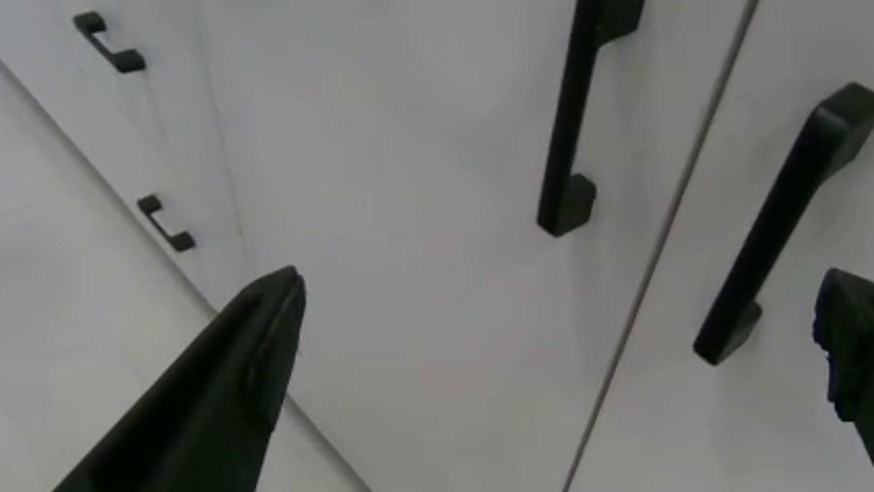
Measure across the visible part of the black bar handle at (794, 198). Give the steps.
Physical span ~ 9.5 cm
Edges: (700, 355), (861, 88)
Apparent span = sqrt((861 - 700)**2 + (355 - 88)**2) = 312 px
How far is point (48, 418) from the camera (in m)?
0.82
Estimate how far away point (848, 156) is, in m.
0.18
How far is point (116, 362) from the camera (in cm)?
87.8
